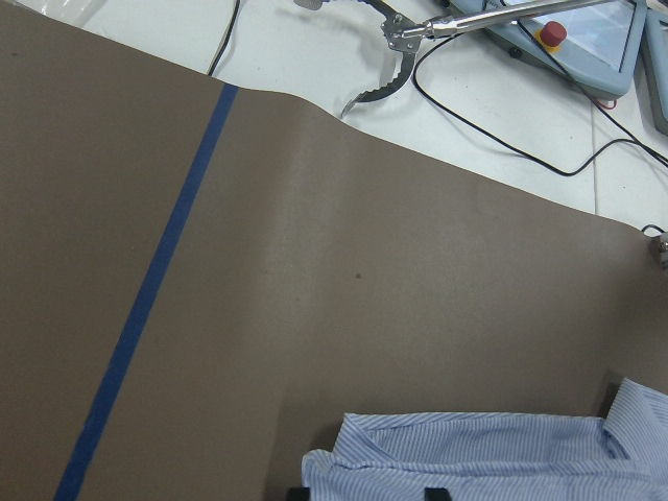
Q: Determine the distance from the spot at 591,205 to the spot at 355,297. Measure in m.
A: 0.379 metres
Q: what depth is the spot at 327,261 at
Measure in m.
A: 0.319 metres
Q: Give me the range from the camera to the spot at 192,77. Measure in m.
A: 0.344 metres
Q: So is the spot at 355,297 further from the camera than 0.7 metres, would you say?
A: no
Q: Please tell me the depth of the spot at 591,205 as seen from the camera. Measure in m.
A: 0.555 metres
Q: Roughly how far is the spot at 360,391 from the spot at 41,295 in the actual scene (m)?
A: 0.187 metres
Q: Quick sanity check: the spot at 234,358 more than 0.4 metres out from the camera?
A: no
